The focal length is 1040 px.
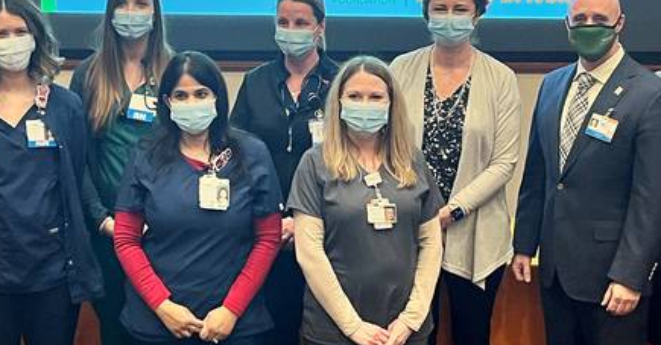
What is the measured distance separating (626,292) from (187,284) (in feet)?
4.23

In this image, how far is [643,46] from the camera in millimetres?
5193

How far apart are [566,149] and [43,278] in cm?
164

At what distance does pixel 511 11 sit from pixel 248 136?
8.45 ft

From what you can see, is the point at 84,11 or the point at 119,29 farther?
the point at 84,11

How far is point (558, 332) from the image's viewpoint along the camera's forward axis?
11.2ft

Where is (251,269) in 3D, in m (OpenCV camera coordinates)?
(-0.23, 0.28, 2.97)

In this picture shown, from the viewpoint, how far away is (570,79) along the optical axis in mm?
3334

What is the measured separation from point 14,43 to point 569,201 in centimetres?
173

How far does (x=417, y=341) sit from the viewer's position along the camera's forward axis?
2.97 metres

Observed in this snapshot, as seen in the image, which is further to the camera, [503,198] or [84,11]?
[84,11]

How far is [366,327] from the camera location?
288 centimetres

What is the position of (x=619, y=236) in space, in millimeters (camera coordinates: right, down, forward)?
(853, 191, 3181)

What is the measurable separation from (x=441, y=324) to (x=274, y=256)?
87 cm

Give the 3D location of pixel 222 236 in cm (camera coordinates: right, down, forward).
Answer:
(-31, 18, 293)

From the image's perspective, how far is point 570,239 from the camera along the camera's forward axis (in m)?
3.23

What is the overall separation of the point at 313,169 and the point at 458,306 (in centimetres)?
82

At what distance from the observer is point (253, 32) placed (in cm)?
529

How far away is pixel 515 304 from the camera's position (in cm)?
367

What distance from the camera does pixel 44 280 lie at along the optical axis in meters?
3.04
